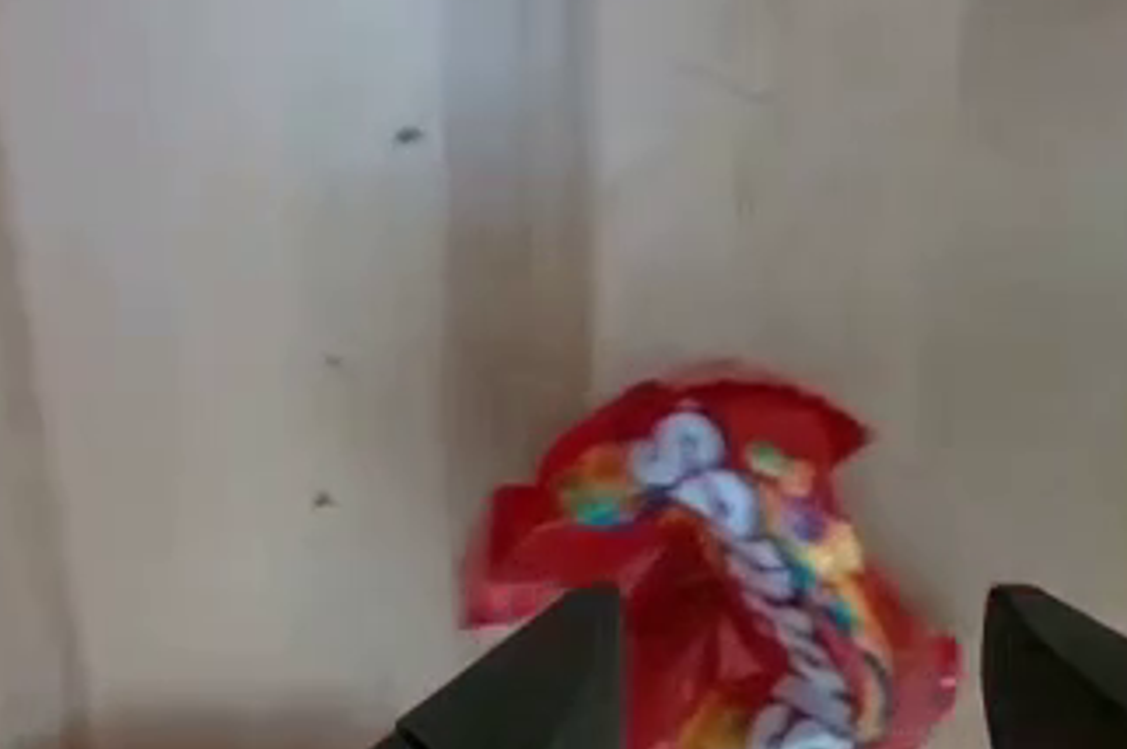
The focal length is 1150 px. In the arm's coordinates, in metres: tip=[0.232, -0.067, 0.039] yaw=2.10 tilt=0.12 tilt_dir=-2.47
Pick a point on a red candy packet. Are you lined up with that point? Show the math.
Red candy packet: at (680, 509)
Where the gripper would land: (821, 572)
Gap right in the image ≈ -0.017 m
Gap up in the image ≈ 0.007 m
Image right, in the arm's axes = (cos(yaw), sin(yaw)) = (cos(2.10), sin(2.10)) = (-0.505, 0.863)
Image up, in the arm's axes = (-sin(yaw), cos(yaw)) = (-0.863, -0.505)
Move = gap right × image right + gap up × image up = -0.017 × (-0.505, 0.863) + 0.007 × (-0.863, -0.505) = (0.003, -0.018) m
Target = tip + move = (0.232, -0.067) + (0.003, -0.018) = (0.235, -0.085) m
Length of the move = √(0.003² + (-0.018)²) = 0.018 m
Lined up (within 0.02 m)? 0.018 < 0.02, so yes
